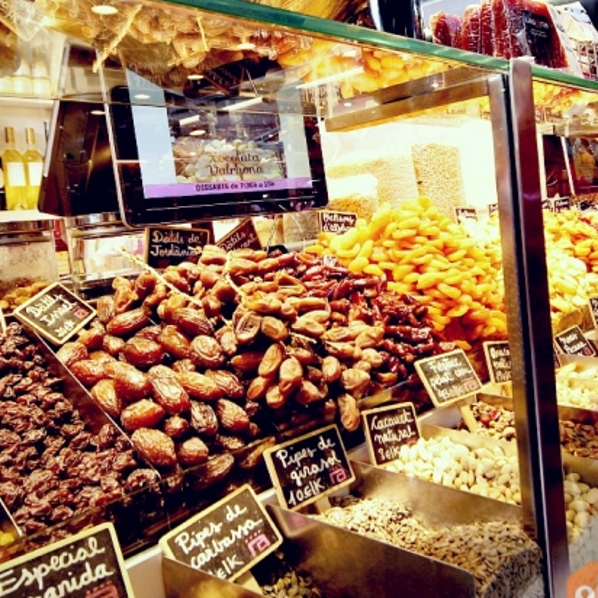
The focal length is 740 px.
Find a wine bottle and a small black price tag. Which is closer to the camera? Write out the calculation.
Wine bottle: pixel (32, 170), depth ≈ 265.5 cm
Small black price tag: pixel (225, 536), depth ≈ 72.0 cm
Comparison: 72.0 < 265.5
Closer: small black price tag
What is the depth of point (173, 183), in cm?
109.8
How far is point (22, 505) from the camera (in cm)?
61.5
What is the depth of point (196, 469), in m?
0.676
